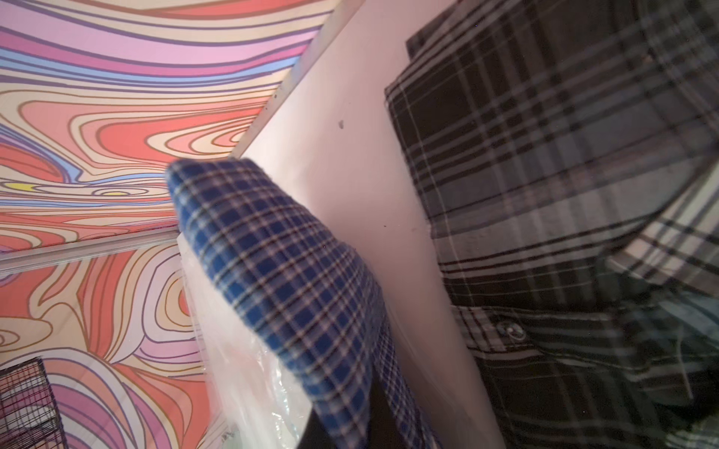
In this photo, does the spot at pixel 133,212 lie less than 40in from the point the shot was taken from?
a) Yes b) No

a) Yes

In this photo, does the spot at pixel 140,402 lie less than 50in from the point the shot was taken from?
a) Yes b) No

a) Yes

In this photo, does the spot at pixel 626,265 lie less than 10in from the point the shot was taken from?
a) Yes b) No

a) Yes

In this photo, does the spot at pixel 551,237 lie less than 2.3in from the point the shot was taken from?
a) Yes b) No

b) No

